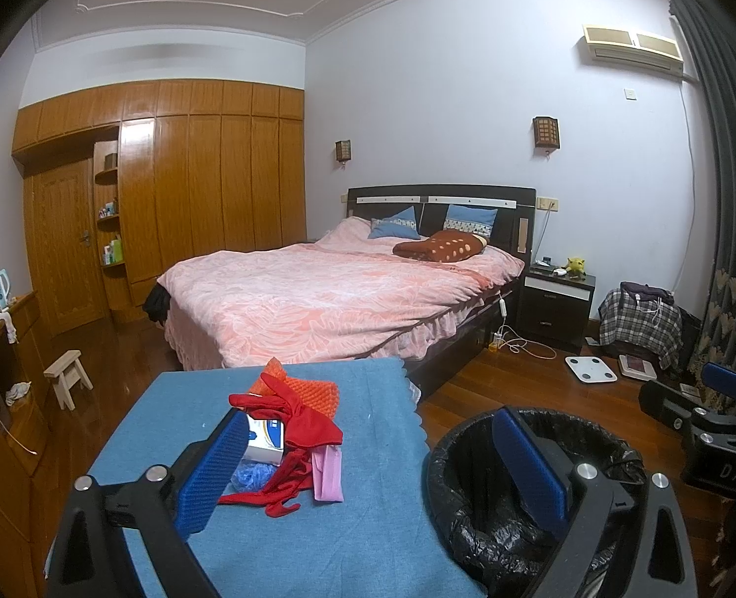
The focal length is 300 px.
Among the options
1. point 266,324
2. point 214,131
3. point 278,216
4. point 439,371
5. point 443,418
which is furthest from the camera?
point 278,216

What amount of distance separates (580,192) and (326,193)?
270.3cm

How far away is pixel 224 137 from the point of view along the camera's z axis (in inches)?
106.70

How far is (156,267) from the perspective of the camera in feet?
8.280

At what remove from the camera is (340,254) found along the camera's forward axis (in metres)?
1.992

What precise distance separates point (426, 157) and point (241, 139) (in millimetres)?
2053

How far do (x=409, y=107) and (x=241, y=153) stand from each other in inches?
73.75

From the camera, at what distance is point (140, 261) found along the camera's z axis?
7.809 ft

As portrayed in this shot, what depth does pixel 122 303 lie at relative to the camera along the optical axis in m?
2.422

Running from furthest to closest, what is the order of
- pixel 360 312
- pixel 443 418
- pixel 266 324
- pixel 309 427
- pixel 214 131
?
pixel 214 131 > pixel 443 418 > pixel 360 312 > pixel 266 324 > pixel 309 427

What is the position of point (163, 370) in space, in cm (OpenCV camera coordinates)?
(-132.2, 43.4, 159.1)

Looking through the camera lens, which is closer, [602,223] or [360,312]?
[360,312]

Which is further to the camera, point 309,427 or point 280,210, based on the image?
point 280,210

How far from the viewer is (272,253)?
2.058m

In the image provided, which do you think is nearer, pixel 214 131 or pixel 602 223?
pixel 602 223

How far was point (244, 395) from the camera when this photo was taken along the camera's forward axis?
1.190ft

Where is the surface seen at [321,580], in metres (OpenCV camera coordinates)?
(-0.050, 0.289, 0.209)

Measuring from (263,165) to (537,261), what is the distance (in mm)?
3027

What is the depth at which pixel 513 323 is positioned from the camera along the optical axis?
186.3 centimetres

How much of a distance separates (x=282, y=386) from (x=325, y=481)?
16.3 cm

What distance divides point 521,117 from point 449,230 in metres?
1.112

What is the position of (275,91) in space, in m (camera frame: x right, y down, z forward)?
(-1.130, -2.570, 2.959)

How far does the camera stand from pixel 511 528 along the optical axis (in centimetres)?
35.0
